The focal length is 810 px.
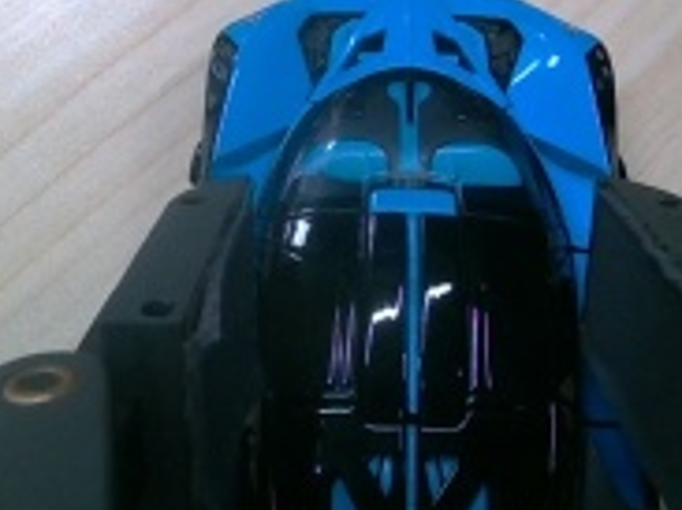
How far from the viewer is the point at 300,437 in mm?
85

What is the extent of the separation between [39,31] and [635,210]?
0.422 ft

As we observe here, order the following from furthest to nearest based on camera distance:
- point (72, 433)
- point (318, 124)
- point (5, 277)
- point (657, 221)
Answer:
point (5, 277) > point (318, 124) > point (657, 221) > point (72, 433)

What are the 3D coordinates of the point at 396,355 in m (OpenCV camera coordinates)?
(0.006, 0.010, 0.086)

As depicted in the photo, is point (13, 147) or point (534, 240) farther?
point (13, 147)

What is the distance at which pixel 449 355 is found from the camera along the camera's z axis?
8.6 cm

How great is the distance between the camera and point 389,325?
0.087 m

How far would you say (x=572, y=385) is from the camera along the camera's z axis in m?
0.091

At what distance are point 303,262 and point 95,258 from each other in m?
0.062

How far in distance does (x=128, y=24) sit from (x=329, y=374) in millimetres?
108

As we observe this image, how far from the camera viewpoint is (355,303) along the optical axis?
0.293ft

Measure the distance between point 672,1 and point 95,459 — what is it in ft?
0.521

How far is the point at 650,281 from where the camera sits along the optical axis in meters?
0.079

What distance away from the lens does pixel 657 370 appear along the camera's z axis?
7.9 cm

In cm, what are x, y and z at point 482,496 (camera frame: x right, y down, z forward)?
(1.4, 2.4, 8.2)

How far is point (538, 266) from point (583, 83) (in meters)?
0.038

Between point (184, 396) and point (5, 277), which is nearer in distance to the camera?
point (184, 396)

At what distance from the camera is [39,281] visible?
0.460 feet

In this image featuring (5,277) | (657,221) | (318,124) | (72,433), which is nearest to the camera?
(72,433)

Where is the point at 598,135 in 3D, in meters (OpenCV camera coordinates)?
(0.036, -0.017, 0.112)

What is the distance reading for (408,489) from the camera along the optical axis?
0.082 metres

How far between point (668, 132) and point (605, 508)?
3.63 inches

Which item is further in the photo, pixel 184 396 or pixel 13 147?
pixel 13 147
